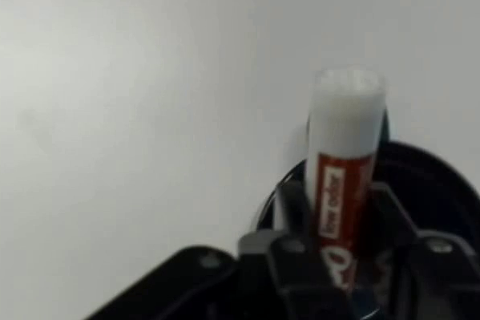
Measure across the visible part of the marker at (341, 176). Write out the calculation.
Actual size ≈ 1.8 cm
Edge pixels: (305, 170), (370, 181)
Size in the image = √((370 - 305)² + (181 - 170)²) = 66 px
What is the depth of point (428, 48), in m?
0.353
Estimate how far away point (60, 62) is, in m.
0.340
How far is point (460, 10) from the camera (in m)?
0.358
